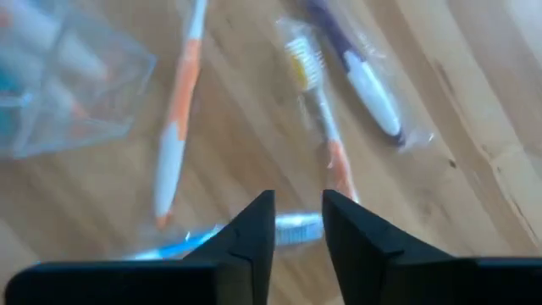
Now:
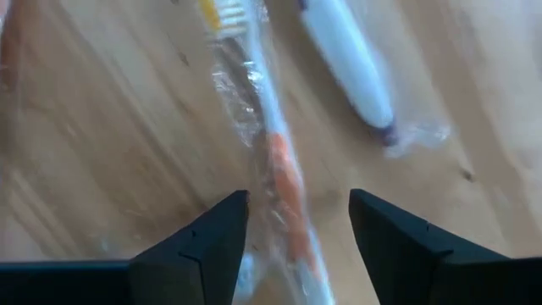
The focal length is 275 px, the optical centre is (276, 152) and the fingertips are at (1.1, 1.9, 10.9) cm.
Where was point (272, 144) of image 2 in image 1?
[332, 146]
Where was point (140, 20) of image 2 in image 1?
[259, 82]
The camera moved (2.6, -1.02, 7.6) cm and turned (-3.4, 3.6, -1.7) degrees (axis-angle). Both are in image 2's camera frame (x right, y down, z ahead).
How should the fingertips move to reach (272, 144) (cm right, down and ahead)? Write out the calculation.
In image 1: (332, 146)
Lens distortion: small
With the camera's turn undone = (332, 146) rotated by (3.4, -3.6, 1.7) degrees = (315, 131)
Parallax in x = 315 - 272 = 43 px
Pixels from centre = 315 - 276 = 39 px
Depth = (focal length * move right - pixels from centre * move ahead) / parallax = (275 * 2.6 - 39 * 7.6) / 43 = (715 - 296.4) / 43 = 418.6 / 43 = 9.7 cm
Right of the camera = (x - centre x) * depth / focal length = (272 - 276) * 9.7 / 275 = -0.1 cm
Down from the camera = (y - centre y) * depth / focal length = (144 - 152) * 9.7 / 275 = -0.3 cm
From the fingertips = (right, down, depth) - fingertips = (-0.1, -0.3, 9.7) - (1.1, 1.9, 10.9) = (-1.2, -2.2, -1.2) cm
Between the fingers? no
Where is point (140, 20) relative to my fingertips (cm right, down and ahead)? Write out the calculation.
In image 1: (259, 82)
Lens distortion: small
With the camera's turn undone = (259, 82) rotated by (3.4, -3.6, 1.7) degrees = (244, 63)
Parallax in x = 244 - 140 = 104 px
Pixels from centre = 244 - 276 = -32 px
Depth = (focal length * move right - pixels from centre * move ahead) / parallax = (275 * 2.6 - (-32) * 7.6) / 104 = (715 - (-243.2)) / 104 = 958.2 / 104 = 9.2 cm
Right of the camera = (x - centre x) * depth / focal length = (140 - 276) * 9.2 / 275 = -4.5 cm
Down from the camera = (y - centre y) * depth / focal length = (20 - 152) * 9.2 / 275 = -4.4 cm
From the fingertips = (right, down, depth) - fingertips = (-4.5, -4.4, 9.2) - (1.1, 1.9, 10.9) = (-5.6, -6.3, -1.7) cm
Between the fingers? no
